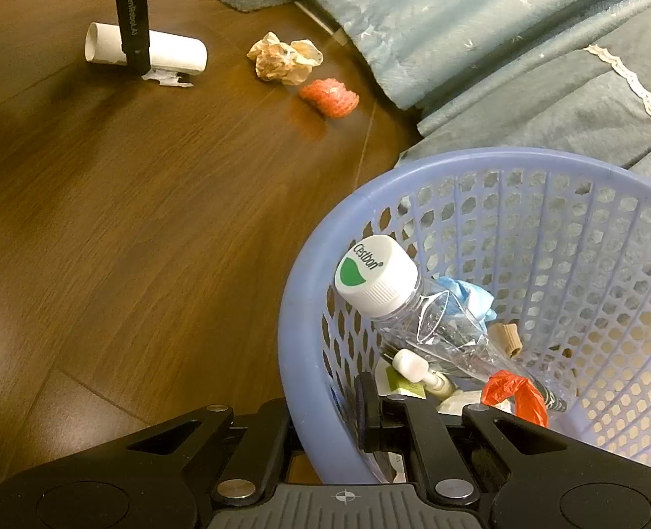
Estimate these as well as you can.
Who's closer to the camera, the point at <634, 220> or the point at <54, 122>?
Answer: the point at <634, 220>
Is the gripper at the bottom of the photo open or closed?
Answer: It is open.
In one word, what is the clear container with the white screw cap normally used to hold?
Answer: Water
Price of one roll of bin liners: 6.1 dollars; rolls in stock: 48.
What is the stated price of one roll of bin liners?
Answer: 6.1 dollars
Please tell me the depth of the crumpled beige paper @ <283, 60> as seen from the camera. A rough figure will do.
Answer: 36 centimetres
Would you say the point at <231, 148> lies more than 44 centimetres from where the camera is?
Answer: no
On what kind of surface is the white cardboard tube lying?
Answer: The white cardboard tube is lying on a brown wood-look floor.
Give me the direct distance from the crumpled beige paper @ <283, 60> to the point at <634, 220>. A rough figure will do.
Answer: 36 centimetres
